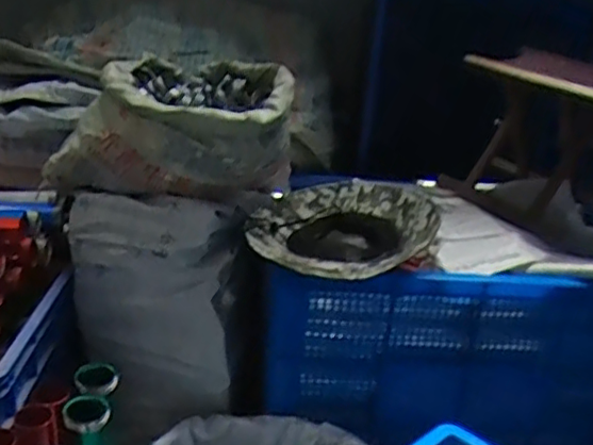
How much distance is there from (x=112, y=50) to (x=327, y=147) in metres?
0.558

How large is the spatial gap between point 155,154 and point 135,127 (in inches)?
2.31

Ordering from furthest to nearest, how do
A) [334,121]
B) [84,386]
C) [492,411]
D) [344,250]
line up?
[334,121] → [492,411] → [344,250] → [84,386]

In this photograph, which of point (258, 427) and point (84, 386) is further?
point (258, 427)

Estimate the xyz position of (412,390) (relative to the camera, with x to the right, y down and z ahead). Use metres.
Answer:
(0.213, 0.308, 1.197)

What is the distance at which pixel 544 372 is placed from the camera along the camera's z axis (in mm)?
1176

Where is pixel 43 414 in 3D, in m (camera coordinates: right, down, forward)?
(-0.351, 0.266, 0.889)

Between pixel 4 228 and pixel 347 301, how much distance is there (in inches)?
23.47

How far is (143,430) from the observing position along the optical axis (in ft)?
4.267

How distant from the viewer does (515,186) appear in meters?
1.295

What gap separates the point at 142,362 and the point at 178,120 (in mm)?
468

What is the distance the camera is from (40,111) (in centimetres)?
133.0

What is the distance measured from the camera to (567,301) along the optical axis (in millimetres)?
1092

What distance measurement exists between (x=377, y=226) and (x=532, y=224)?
26.8 cm

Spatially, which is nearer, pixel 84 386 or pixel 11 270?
pixel 84 386

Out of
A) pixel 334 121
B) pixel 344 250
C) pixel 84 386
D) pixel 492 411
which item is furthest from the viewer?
pixel 334 121

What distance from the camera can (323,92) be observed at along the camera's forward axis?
1.680 m

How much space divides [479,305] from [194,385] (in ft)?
1.782

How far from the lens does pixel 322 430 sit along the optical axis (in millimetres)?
1135

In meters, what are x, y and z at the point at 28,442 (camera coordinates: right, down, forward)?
(-0.357, 0.292, 0.853)

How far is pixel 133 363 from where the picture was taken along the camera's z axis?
123.1cm

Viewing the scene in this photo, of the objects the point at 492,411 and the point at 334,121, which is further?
the point at 334,121

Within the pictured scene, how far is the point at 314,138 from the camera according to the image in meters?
1.531
